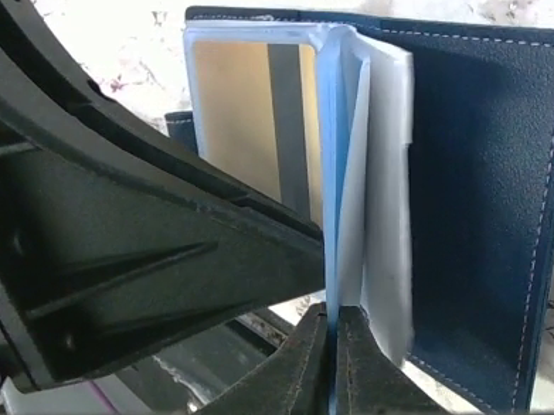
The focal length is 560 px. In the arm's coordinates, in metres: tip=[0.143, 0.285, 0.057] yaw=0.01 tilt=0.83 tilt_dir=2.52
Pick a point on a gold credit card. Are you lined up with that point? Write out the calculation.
Gold credit card: pixel (255, 85)
Going straight down, the gripper lands at: (369, 300)
Gap right in the image ≈ -0.060 m
Gap up in the image ≈ 0.053 m
Image right, in the arm's axes = (cos(yaw), sin(yaw)) = (cos(0.01), sin(0.01)) = (1.000, 0.010)
Image up, in the arm's axes = (-sin(yaw), cos(yaw)) = (-0.010, 1.000)
Move = gap right * image right + gap up * image up = -0.060 * (1.000, 0.010) + 0.053 * (-0.010, 1.000) = (-0.061, 0.052) m
Target = tip + move = (0.143, 0.285) + (-0.061, 0.052) = (0.082, 0.337) m
Length of the move = sqrt((-0.061)^2 + 0.052^2) = 0.080 m
Lined up (within 0.02 m)? 0.080 >= 0.02, so no
